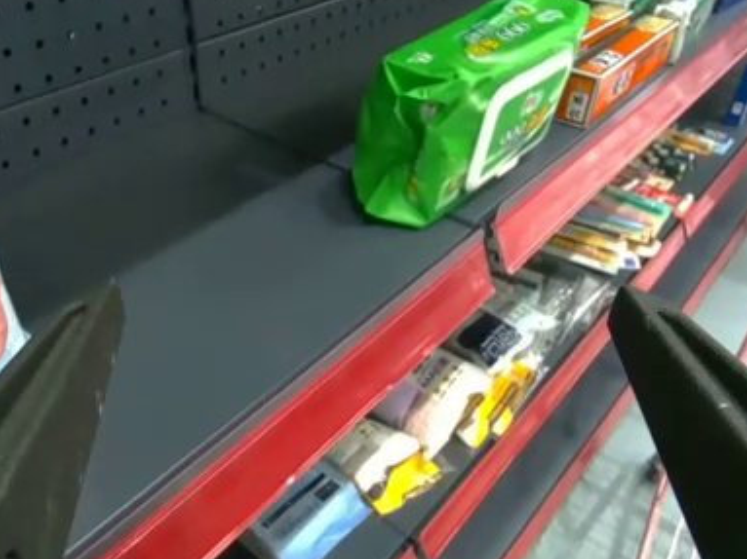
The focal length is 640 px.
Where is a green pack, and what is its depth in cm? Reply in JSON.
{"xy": [465, 90], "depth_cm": 37.2}
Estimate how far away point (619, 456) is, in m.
1.428
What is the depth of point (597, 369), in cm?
140.6
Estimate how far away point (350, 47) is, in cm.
71.3
